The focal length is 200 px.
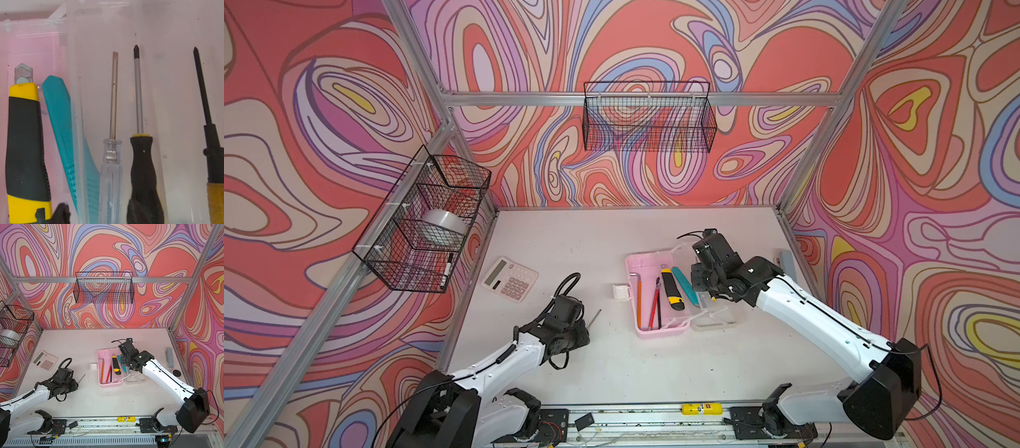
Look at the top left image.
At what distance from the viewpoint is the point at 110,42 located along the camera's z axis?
0.177 m

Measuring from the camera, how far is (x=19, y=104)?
0.638 ft

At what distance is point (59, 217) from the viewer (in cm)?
8.2

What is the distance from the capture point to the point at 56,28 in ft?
0.684

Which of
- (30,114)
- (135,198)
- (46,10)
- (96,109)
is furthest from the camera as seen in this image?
(46,10)

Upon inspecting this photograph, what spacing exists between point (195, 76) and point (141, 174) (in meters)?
0.093

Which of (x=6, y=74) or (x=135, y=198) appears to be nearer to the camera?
(x=135, y=198)

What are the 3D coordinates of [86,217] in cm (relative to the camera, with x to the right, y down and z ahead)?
(-2.0, 7.5, 15.8)

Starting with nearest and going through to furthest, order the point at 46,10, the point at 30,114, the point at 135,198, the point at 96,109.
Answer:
1. the point at 135,198
2. the point at 96,109
3. the point at 30,114
4. the point at 46,10

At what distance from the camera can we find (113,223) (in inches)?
6.10

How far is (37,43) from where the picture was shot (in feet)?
0.704

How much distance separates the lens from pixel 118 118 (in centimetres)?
17.1

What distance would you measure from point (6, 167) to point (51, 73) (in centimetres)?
9.8

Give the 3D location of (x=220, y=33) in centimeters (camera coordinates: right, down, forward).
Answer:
(16.4, -11.3, 31.8)

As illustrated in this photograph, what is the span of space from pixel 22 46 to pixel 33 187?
13.7cm

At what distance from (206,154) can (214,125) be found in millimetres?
24

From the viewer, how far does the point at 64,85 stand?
20.6cm

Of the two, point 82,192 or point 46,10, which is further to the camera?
point 46,10

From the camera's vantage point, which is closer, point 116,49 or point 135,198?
point 135,198

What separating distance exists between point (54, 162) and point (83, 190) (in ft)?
0.170

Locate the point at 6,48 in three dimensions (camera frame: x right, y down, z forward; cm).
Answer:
(-11.3, -6.3, 20.1)

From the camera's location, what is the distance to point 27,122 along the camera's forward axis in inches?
7.56

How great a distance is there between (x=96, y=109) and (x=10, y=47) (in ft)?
0.385
